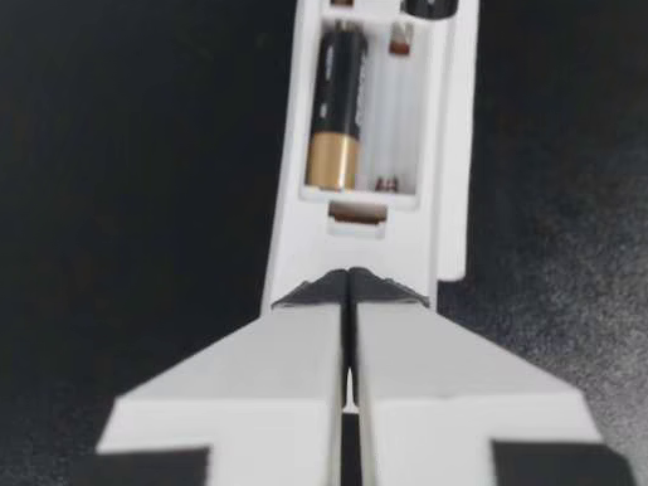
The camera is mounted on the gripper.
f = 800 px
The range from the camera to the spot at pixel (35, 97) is 24.8cm.
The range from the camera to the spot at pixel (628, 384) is 22.3cm.
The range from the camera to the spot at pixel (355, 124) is 21.2cm.
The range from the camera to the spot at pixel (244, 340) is 8.6cm.
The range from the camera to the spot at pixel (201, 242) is 23.6cm.
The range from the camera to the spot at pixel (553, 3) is 24.8cm.
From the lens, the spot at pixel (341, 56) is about 21.7cm away.
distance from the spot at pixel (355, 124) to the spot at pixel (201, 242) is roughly 5.9cm
